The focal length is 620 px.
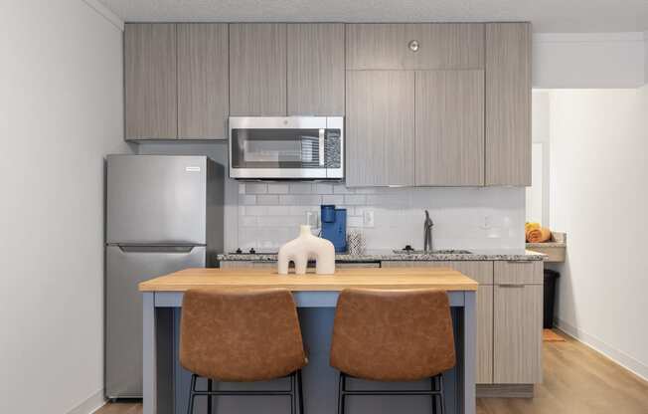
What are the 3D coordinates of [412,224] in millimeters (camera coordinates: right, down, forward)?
(664, 130, 4637)

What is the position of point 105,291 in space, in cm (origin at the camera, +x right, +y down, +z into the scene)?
(-139, 54, 396)

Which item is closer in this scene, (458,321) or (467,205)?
(458,321)

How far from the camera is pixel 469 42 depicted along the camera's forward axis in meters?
4.31

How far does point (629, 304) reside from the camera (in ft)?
15.4

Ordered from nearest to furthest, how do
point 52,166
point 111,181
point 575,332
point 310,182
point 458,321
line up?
1. point 458,321
2. point 52,166
3. point 111,181
4. point 310,182
5. point 575,332

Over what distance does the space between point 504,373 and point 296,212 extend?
6.01ft

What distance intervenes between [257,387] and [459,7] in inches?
105

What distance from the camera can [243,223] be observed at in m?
4.68

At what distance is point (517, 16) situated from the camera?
4.17m

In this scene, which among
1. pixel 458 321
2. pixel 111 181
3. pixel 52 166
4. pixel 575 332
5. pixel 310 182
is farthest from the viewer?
pixel 575 332

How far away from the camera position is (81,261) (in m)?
3.65

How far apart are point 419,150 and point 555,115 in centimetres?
260

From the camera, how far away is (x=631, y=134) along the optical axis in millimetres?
4645

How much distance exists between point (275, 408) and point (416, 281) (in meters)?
0.91

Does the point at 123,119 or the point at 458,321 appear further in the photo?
the point at 123,119

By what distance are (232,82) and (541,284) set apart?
8.14 ft

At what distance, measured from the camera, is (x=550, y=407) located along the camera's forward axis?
3.80 meters

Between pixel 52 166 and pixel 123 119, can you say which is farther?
pixel 123 119

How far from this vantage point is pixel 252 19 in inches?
167

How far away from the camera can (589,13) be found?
160 inches

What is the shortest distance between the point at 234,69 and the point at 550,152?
369cm

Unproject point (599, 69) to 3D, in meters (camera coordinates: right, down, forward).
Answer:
(2.02, -1.01, 4.55)
